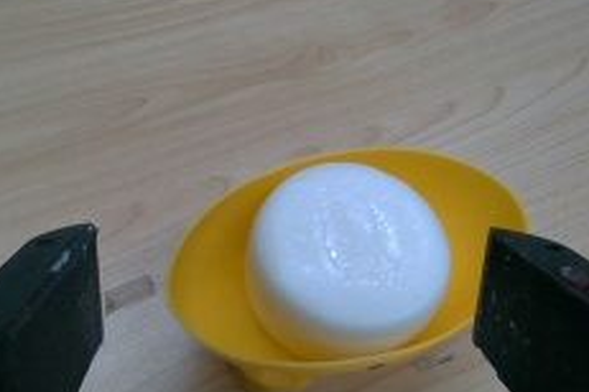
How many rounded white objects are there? There is one rounded white object.
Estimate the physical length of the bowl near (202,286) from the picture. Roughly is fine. 12 cm
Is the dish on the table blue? No, the dish is yellow.
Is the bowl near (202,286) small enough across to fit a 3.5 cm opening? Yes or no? no
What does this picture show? A rounded white object sits in a yellow dish on a light wood-grain surface, between two dark gripper fingers.
